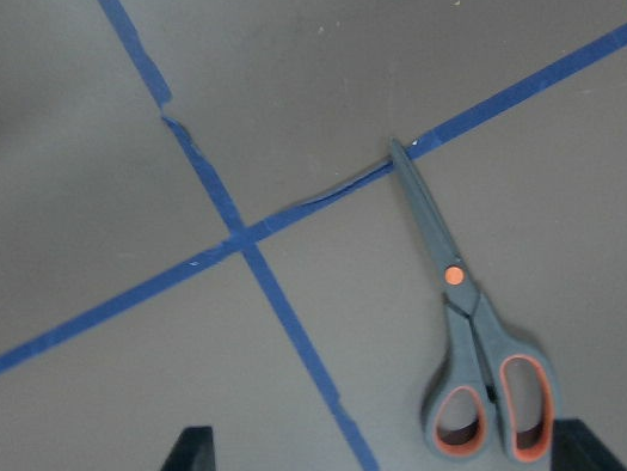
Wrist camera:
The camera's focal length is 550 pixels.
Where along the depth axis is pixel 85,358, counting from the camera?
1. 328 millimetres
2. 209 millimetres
1

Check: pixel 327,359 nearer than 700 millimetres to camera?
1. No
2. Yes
2

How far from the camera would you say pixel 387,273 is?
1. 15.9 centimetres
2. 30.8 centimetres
2

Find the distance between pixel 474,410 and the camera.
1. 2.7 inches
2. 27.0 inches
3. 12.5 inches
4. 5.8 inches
3

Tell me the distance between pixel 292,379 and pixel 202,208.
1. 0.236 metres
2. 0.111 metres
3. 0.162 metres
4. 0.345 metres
2

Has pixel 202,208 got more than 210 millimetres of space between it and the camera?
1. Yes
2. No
1

